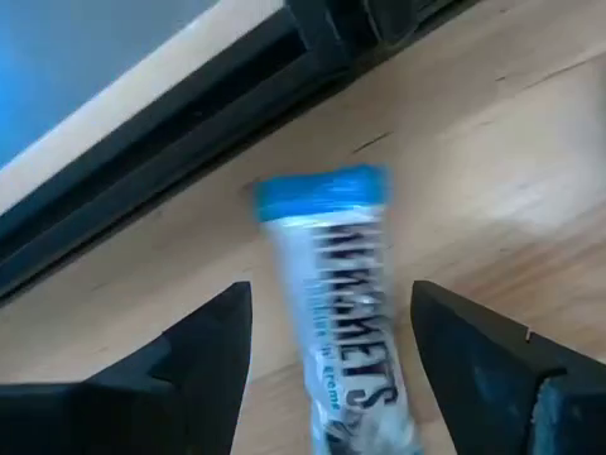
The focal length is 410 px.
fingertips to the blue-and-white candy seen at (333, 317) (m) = 0.006
